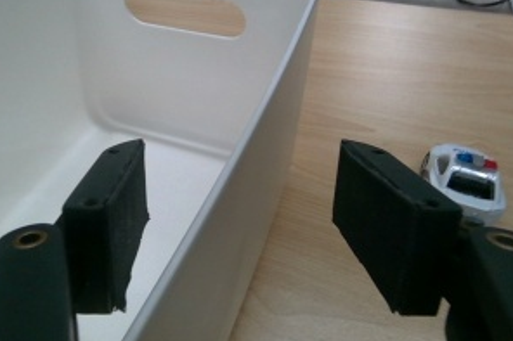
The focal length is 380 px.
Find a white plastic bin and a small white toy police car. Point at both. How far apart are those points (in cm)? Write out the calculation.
White plastic bin: at (9, 73), depth: about 24.0 cm
Small white toy police car: at (458, 168), depth: about 21.9 cm
Difference across the image: about 28.1 cm
Depth difference = 24.0 - 21.9 = 2.1 cm
Distance = sqrt(difference across the image^2 + depth difference^2) = sqrt(28.1^2 + 2.1^2) = 28.2 cm
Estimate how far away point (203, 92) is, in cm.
26.3
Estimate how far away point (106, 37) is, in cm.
27.3
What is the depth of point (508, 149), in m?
0.27
